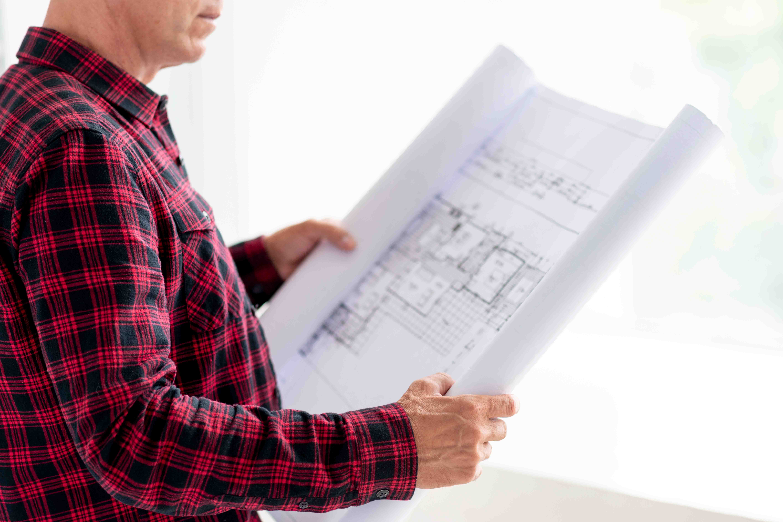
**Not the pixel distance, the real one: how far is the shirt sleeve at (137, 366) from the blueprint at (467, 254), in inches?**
15.5 in.

